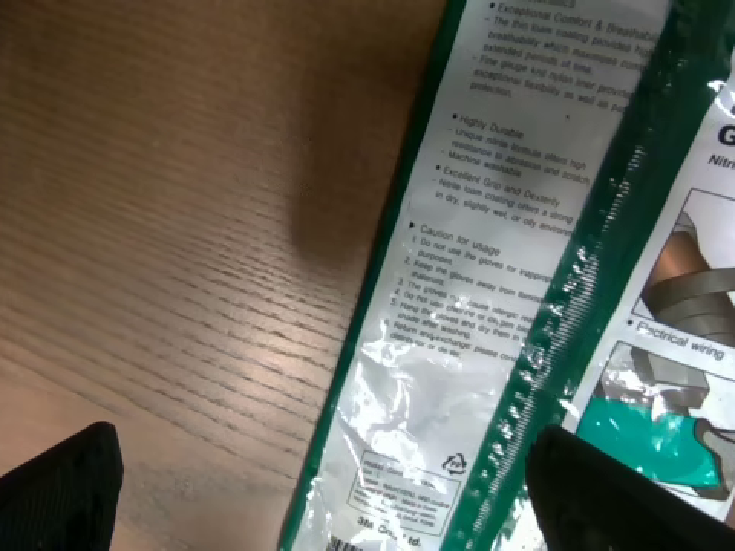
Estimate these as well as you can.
Query: If I wanted my jaws lined up with the packet, how far would I slide sideways in inches?
Result: 4 to the right
Query: how far forward along the approach axis is the packet relative to the finger tips
Report lengths in inches. Number only.
Result: 2
